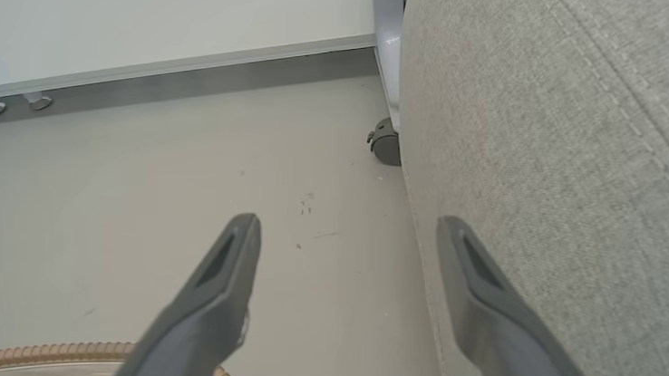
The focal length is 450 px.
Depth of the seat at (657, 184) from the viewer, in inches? 4.6
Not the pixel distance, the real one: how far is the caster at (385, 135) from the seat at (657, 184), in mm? 469
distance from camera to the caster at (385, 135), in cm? 58.0
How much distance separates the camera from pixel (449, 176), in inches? 8.9
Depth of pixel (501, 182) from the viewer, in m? 0.173
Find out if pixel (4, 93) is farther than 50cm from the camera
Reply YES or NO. YES
